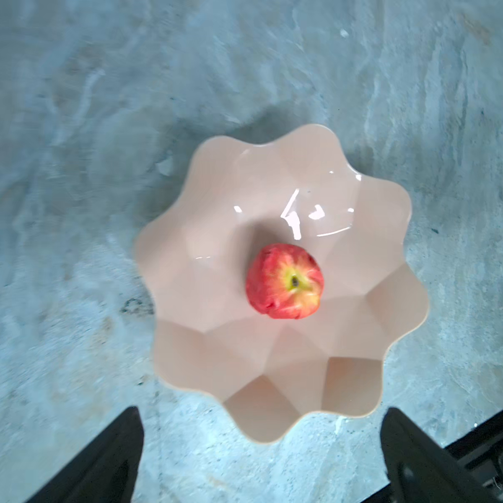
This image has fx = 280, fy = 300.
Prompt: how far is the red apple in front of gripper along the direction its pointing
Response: Roughly 5.5 in

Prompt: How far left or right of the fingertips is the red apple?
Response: 0.9 in to the right

